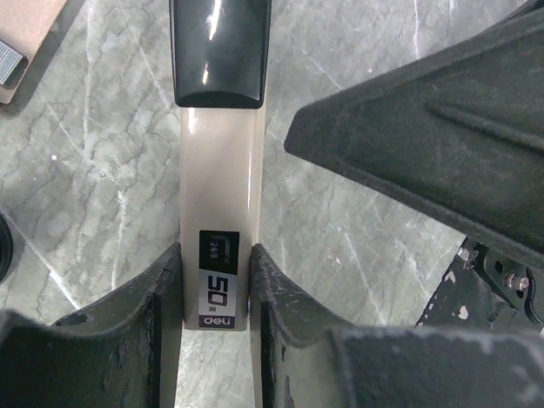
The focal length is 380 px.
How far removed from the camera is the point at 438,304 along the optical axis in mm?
253

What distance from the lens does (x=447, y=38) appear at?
9.09 inches

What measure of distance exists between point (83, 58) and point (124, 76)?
0.62 inches

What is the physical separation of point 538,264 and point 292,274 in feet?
0.390

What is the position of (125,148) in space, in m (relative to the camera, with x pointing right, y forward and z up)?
(-0.059, 0.146, 0.022)

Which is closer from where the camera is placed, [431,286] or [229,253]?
[229,253]

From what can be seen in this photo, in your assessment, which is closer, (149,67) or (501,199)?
(501,199)

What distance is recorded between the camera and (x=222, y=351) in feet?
0.587

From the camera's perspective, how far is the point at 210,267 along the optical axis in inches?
4.86

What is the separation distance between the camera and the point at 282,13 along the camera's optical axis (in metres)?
0.175

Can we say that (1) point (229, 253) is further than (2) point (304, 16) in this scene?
No

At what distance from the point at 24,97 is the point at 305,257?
143 mm

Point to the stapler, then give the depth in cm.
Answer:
(221, 169), 11.4 cm

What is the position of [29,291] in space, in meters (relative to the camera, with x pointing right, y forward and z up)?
(-0.093, 0.134, -0.034)

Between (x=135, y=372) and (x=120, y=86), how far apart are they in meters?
0.117

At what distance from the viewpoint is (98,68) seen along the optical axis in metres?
0.138

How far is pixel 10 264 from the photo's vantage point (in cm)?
12.9

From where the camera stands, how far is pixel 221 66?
0.100m
